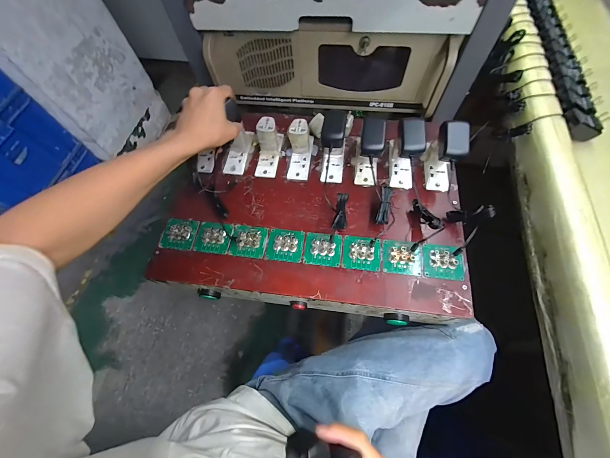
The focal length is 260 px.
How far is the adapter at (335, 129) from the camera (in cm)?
48.2
